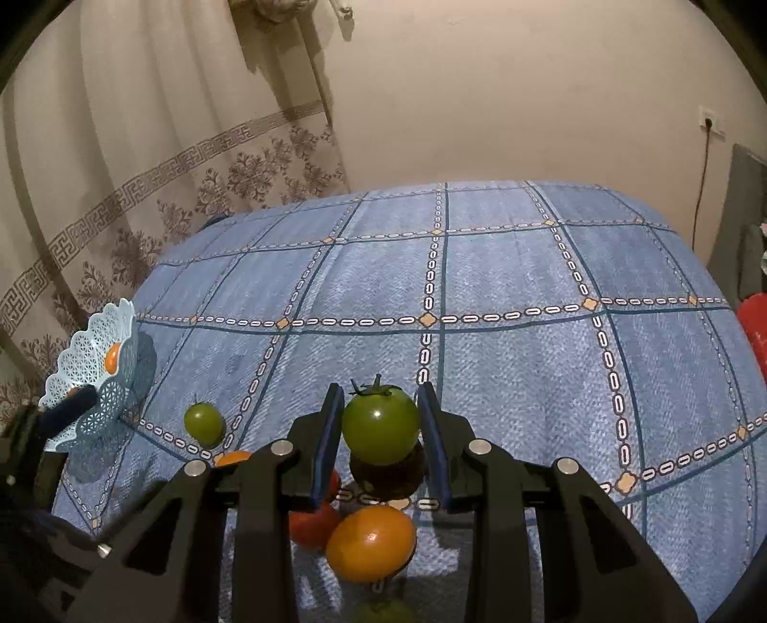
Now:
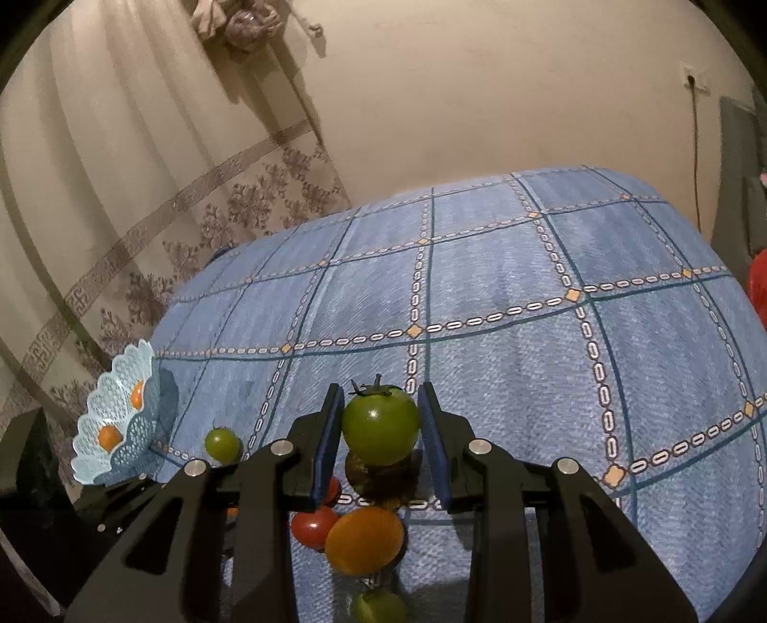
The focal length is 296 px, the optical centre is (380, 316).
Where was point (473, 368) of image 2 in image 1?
[490, 364]
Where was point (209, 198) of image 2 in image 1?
[211, 162]
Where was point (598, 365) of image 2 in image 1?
[613, 375]
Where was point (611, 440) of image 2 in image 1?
[624, 447]
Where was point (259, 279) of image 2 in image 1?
[256, 249]
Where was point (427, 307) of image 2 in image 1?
[442, 297]
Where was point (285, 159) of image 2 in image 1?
[292, 136]
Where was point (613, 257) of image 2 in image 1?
[627, 274]
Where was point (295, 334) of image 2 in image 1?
[294, 310]
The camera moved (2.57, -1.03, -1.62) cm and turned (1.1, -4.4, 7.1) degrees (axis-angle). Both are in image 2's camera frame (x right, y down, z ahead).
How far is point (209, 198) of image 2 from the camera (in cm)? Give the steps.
In image 1: (211, 162)
Lens distortion: too large to triangulate
Depth by eye ~ 58.4 cm
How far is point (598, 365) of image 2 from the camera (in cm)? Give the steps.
In image 1: (613, 375)
Lens distortion: too large to triangulate
Depth by eye ~ 14.5 cm
